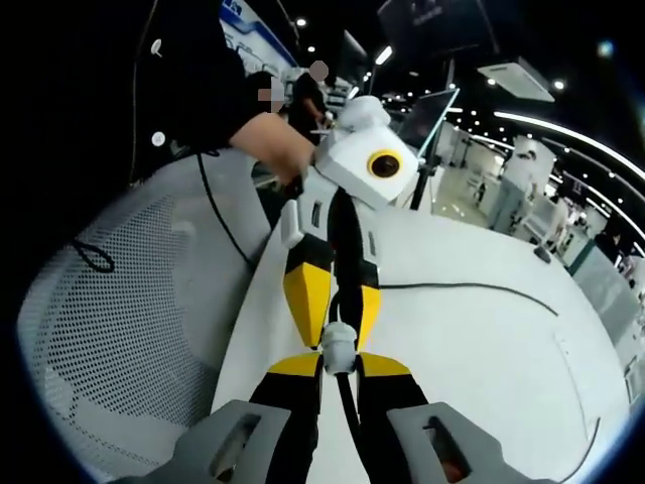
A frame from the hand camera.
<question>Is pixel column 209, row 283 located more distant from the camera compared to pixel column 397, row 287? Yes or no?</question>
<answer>no</answer>
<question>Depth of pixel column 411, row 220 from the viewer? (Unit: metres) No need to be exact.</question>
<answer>0.54</answer>
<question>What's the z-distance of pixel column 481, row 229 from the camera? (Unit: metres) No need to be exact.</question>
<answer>0.61</answer>
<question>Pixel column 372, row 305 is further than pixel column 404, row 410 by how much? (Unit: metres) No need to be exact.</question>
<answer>0.10</answer>
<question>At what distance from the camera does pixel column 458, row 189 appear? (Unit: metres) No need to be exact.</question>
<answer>3.85</answer>
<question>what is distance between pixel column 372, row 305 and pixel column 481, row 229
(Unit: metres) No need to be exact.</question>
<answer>0.69</answer>
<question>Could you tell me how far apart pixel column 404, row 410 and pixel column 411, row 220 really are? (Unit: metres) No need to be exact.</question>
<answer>0.54</answer>
